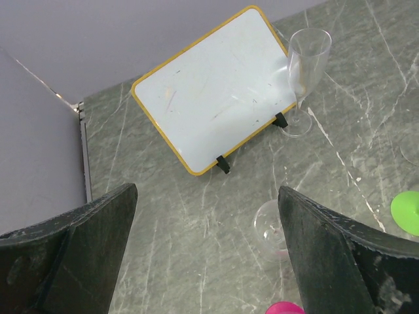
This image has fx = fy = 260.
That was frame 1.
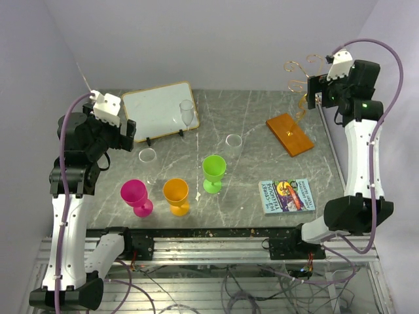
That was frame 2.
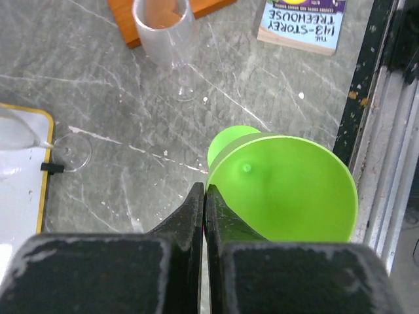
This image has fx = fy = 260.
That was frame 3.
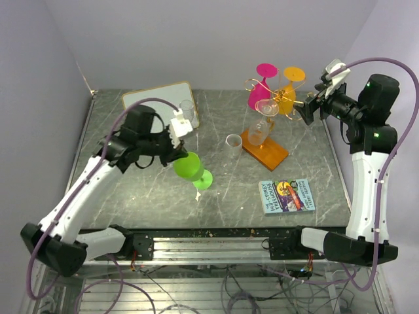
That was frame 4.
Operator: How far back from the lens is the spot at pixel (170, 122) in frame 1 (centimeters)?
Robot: 48.1 centimetres, roughly.
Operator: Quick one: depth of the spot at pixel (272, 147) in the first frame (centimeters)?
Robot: That's 51.7 centimetres.
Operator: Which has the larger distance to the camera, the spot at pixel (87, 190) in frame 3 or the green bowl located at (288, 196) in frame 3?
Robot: That's the spot at pixel (87, 190) in frame 3.
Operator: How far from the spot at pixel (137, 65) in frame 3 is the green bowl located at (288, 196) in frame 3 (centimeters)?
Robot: My estimate is 37.1 centimetres.
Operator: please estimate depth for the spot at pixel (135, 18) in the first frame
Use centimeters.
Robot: 54.6 centimetres.
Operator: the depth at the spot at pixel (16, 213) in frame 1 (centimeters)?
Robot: About 40.0 centimetres.
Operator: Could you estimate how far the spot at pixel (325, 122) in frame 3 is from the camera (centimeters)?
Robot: 41.5 centimetres, roughly.
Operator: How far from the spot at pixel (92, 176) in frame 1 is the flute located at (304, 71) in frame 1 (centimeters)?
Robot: About 48.3 centimetres, straight-line.
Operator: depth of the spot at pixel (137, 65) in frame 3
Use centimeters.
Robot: Looks like 44.7 centimetres.
